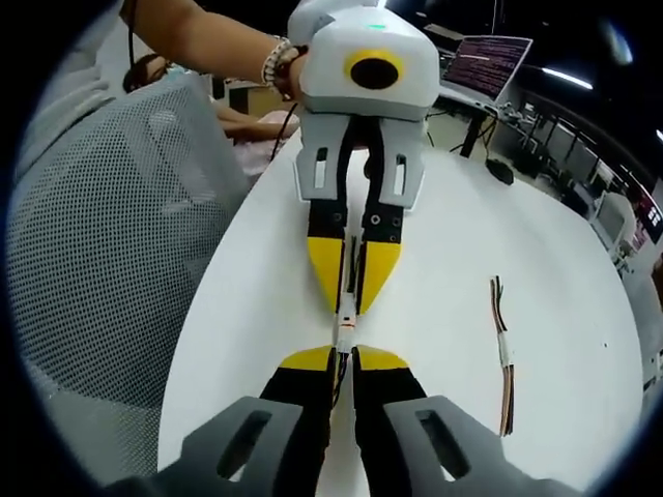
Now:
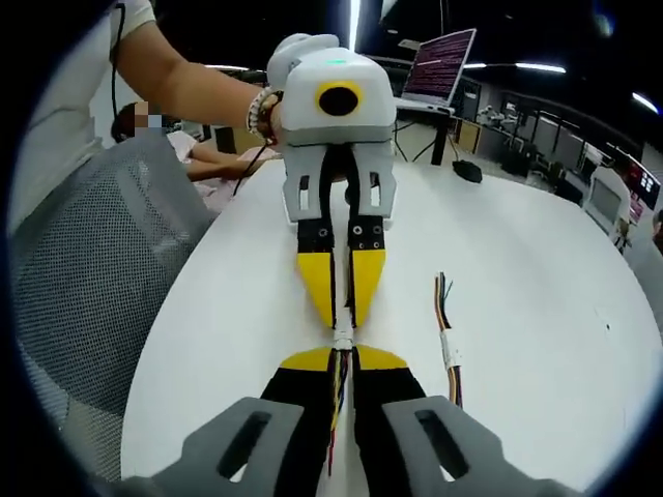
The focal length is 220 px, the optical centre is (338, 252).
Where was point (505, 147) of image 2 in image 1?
[518, 145]
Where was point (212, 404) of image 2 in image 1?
hidden
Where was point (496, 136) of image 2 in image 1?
[512, 133]
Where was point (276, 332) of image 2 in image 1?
[355, 332]
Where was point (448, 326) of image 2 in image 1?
[504, 328]
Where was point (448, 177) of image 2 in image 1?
[479, 173]
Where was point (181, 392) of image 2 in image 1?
hidden
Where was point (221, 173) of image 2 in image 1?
[237, 133]
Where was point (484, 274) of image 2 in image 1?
[523, 281]
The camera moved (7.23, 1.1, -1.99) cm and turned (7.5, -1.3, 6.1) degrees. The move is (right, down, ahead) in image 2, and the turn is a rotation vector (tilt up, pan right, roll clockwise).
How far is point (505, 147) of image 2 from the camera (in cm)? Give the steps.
Same point in image 1: (518, 145)
Lens distortion: too large to triangulate
Estimated depth ≈ 315.4 cm
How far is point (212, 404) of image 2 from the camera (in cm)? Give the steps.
Same point in image 1: hidden, so can't triangulate
Estimated depth ≈ 11.0 cm
